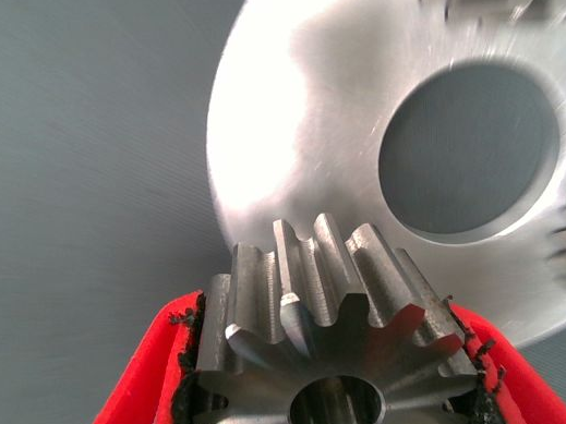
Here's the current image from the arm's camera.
> The plate seen at (305, 107) is how far from the camera? Measure in m. Return JSON.
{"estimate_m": 0.103}
> Can you tell how far pixel (392, 183) is from the camera? Measure in m. Return JSON.
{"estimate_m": 0.119}
> Let me know the depth of pixel (372, 76). Measure in m. Return JSON.
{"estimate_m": 0.101}
> Which is closer to where the photo was taken from, pixel (327, 391) or pixel (549, 195)? Return JSON.
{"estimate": "pixel (327, 391)"}
